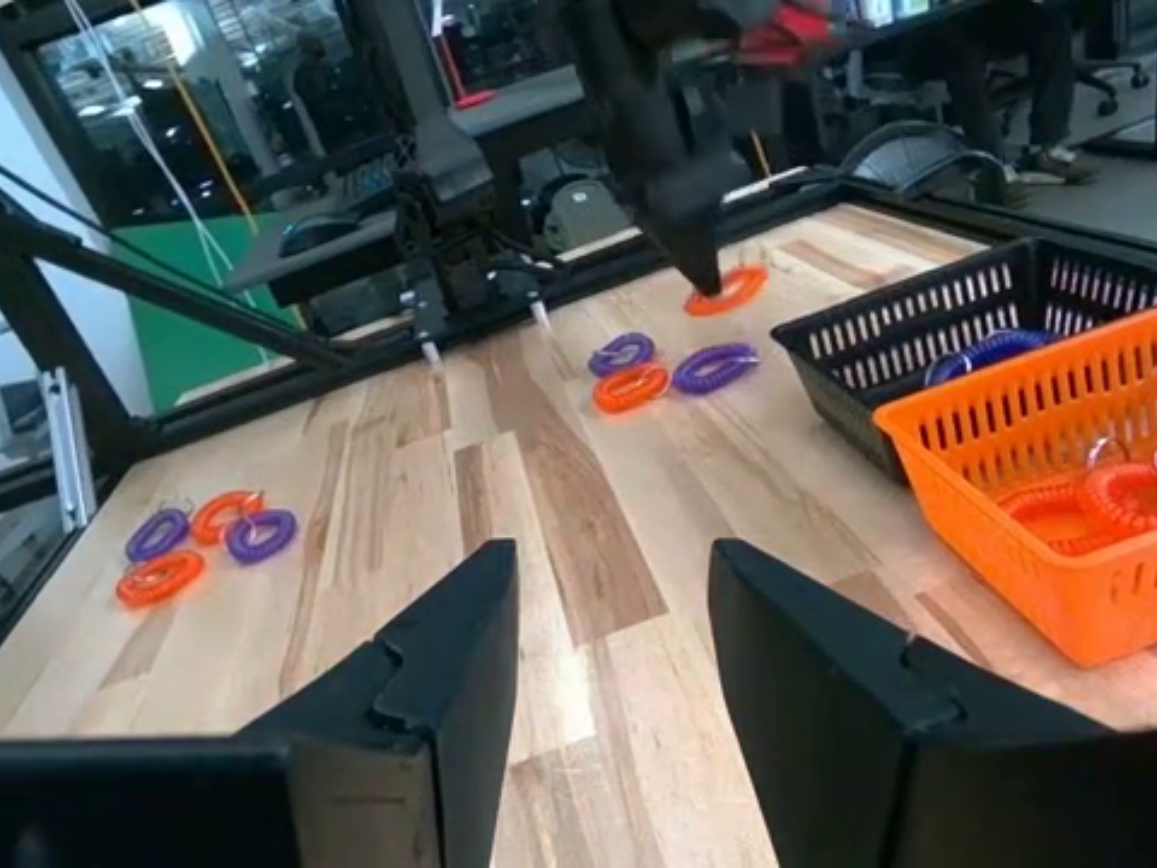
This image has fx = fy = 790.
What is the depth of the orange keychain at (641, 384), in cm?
53.0
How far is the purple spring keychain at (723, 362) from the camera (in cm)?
54.5
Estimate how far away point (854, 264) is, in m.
0.599
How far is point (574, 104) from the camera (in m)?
1.105
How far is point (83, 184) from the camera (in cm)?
343.1
